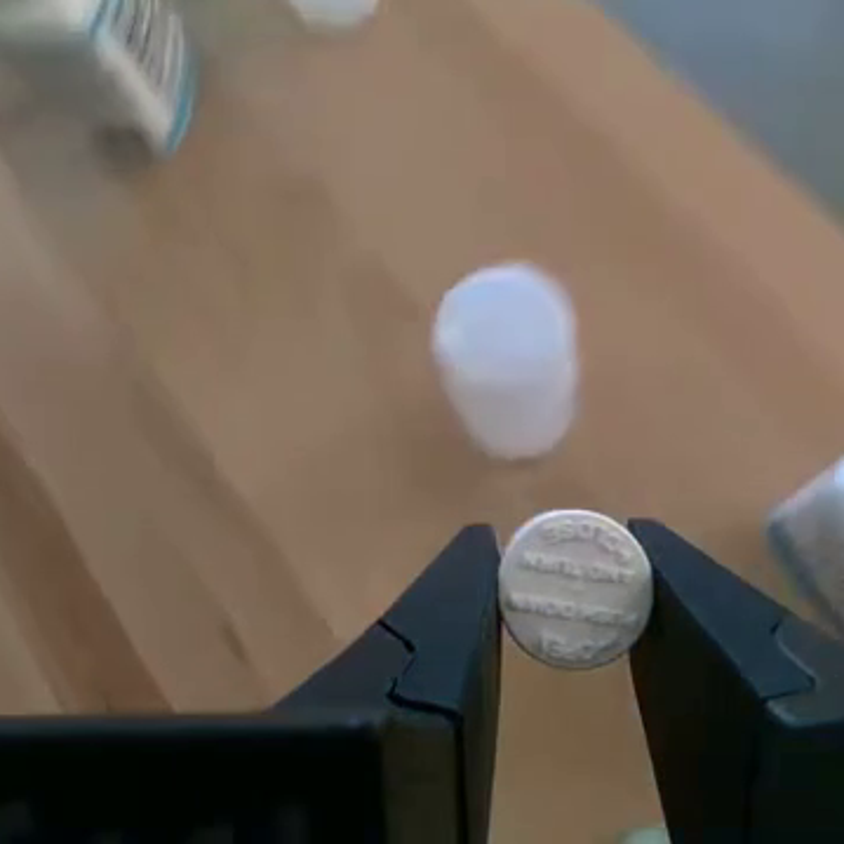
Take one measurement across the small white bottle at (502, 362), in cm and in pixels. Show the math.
Actual size: about 3.2 cm
Endpoints: (439, 366), (577, 358)
Size in the image = sqrt((577 - 439)^2 + (366 - 358)^2) = 138 px
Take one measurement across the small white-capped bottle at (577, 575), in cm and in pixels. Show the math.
Actual size: about 1.9 cm
Endpoints: (577, 511), (577, 668)
Size in the image = 668 - 511 = 157 px
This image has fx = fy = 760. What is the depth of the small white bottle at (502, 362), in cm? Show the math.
Distance from the camera = focal length * actual size / size in the image = 760 * 3.2 / 138 = 17.6 cm
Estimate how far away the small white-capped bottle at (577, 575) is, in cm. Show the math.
Distance from the camera = focal length * actual size / size in the image = 760 * 1.9 / 157 = 9.2 cm
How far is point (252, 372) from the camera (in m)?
0.239
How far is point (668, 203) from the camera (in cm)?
24.2
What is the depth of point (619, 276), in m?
0.237
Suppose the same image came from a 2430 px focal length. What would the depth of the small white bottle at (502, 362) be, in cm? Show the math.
Distance from the camera = focal length * actual size / size in the image = 2430 * 3.2 / 138 = 56.3 cm
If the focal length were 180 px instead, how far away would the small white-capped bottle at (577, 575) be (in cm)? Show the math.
Distance from the camera = focal length * actual size / size in the image = 180 * 1.9 / 157 = 2.2 cm
